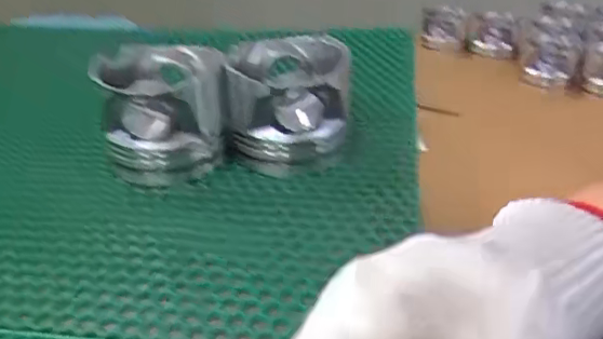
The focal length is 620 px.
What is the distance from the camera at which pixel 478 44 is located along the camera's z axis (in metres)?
1.118

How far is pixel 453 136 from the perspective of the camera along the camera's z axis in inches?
40.44

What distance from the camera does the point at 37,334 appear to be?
310 millimetres

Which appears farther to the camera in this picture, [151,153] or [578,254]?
[151,153]

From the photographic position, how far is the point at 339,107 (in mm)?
423

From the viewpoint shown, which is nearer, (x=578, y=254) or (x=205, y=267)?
(x=578, y=254)

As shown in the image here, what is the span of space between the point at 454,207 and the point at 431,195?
5.4 centimetres

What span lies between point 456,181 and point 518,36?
0.302 m

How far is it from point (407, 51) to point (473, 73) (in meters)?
0.342

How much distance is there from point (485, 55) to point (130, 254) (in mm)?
743

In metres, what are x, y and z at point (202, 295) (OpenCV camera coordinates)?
(-0.081, 0.103, 0.509)

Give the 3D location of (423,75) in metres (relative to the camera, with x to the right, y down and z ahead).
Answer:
(0.175, -0.136, 0.897)

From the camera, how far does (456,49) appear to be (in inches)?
44.59

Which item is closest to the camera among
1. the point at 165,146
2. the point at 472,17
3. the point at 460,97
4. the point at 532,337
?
the point at 532,337

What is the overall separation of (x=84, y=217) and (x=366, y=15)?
1.934 feet

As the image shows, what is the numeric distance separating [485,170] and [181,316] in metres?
0.758

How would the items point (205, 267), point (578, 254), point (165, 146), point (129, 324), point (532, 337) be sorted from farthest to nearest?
point (205, 267)
point (129, 324)
point (165, 146)
point (578, 254)
point (532, 337)

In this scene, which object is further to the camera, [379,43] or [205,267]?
[379,43]

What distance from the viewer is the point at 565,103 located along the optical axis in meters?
1.032

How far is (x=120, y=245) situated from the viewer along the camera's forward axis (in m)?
0.564

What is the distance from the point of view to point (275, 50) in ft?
1.487

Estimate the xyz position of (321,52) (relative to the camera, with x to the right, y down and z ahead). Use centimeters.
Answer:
(1.5, -8.7, 46.1)

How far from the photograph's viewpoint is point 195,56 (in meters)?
0.450
